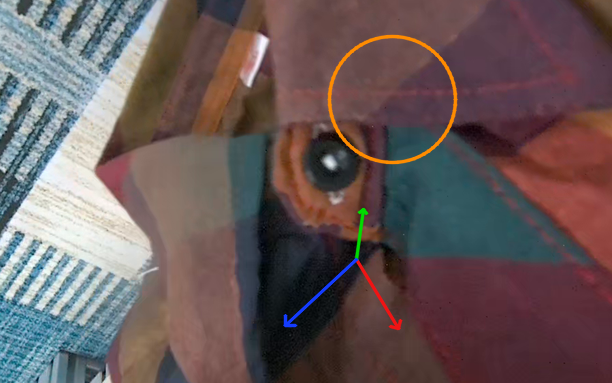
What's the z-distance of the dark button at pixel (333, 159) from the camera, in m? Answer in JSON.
{"answer_m": 0.102}
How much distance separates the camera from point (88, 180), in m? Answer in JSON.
{"answer_m": 0.337}
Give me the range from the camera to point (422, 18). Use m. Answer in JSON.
{"answer_m": 0.098}
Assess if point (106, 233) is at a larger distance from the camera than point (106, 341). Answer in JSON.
{"answer": false}
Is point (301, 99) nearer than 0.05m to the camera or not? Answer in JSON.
{"answer": false}
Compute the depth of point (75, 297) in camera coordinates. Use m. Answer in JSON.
{"answer_m": 0.392}
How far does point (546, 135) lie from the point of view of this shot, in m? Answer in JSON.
{"answer_m": 0.081}
